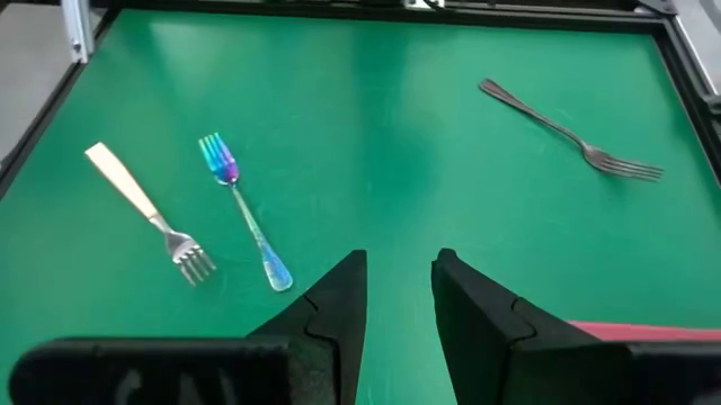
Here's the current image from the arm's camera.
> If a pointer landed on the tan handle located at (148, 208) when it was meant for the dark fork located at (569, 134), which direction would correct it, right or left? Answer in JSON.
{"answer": "right"}
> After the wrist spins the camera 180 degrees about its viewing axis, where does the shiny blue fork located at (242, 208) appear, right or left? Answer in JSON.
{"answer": "right"}
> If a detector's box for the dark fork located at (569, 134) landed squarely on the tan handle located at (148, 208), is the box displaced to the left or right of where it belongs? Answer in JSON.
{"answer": "left"}
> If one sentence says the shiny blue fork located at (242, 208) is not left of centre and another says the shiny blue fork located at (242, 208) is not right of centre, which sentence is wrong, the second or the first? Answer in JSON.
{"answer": "the first"}
